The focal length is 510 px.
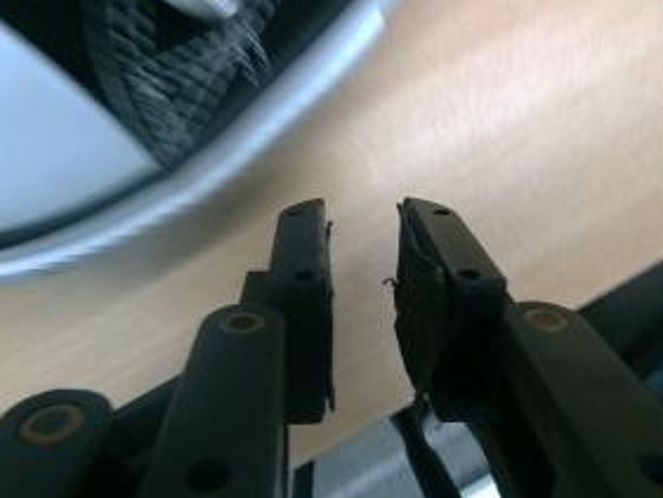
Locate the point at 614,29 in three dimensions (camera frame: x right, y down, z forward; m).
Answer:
(0.078, -0.060, 0.141)

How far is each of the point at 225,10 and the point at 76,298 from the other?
8.2 centimetres

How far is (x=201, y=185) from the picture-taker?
12.8 centimetres

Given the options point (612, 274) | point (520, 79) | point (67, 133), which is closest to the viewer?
point (67, 133)

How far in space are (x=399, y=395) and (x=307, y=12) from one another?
117 millimetres

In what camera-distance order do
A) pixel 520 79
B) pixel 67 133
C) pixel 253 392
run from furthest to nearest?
pixel 520 79
pixel 67 133
pixel 253 392

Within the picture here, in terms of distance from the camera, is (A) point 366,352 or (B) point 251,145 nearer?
(B) point 251,145

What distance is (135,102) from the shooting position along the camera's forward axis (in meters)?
0.12

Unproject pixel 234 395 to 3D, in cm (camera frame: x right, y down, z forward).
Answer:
(-1.2, 1.7, 6.1)

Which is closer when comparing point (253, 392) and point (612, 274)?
point (253, 392)

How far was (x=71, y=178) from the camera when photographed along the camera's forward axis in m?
0.12

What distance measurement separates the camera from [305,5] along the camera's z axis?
121mm

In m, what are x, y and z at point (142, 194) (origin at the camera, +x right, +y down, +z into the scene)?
(-0.047, -0.013, 0.126)

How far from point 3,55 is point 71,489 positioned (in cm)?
9.9

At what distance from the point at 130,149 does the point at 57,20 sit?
0.101ft

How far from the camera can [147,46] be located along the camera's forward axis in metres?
0.12

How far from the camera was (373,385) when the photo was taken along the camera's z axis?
0.538ft

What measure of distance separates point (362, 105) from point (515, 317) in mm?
77

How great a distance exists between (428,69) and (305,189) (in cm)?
4.5

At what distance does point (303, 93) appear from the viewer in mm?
126

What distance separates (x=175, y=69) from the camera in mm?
119

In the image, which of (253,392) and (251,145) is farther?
(251,145)

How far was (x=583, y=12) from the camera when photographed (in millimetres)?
138
